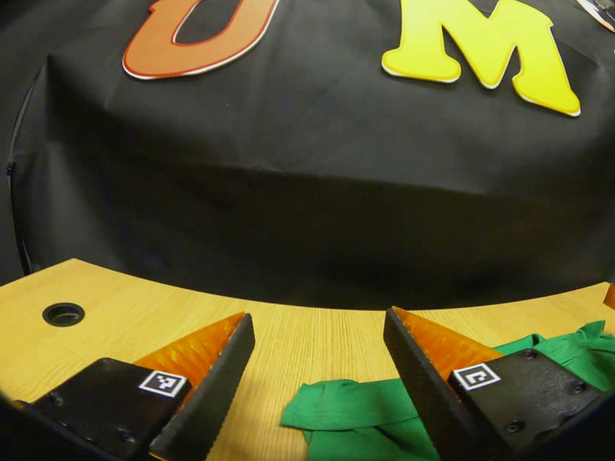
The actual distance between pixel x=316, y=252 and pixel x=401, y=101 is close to 11 in.
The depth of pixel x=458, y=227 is 12 in.
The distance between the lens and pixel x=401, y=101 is 10 in.
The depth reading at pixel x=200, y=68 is 10 in.
